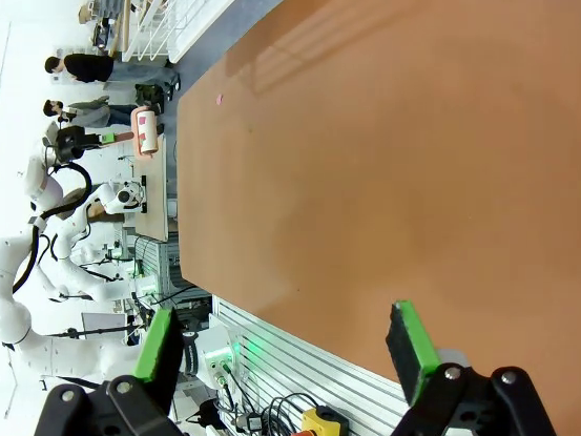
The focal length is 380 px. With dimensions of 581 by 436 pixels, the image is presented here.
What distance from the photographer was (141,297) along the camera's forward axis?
2.175 meters

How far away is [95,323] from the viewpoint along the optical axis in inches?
93.72

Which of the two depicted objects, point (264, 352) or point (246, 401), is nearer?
point (264, 352)

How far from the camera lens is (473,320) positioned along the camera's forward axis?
13.58 inches

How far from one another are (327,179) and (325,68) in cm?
18.0

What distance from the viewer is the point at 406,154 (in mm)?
431

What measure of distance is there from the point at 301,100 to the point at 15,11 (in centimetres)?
395.8

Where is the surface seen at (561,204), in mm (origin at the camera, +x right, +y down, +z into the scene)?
(230, -12, 265)

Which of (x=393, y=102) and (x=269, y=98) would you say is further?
(x=269, y=98)

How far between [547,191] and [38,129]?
381.1 cm

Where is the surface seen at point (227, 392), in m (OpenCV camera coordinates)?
(-0.197, 0.544, 1.093)

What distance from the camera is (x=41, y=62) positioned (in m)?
2.942

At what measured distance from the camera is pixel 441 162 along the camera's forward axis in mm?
384

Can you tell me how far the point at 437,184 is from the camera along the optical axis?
1.282 ft

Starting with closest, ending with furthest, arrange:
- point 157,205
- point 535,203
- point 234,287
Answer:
point 535,203 → point 234,287 → point 157,205

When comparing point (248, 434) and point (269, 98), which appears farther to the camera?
point (248, 434)

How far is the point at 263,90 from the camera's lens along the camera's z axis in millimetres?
772

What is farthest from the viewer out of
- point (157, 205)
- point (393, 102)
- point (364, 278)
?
point (157, 205)

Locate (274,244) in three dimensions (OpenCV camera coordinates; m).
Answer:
(-0.030, 0.050, 0.722)

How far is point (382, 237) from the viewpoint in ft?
1.528

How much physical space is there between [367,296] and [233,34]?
107.76 inches

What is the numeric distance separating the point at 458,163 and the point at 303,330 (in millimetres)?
393

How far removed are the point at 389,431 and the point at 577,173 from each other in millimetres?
518
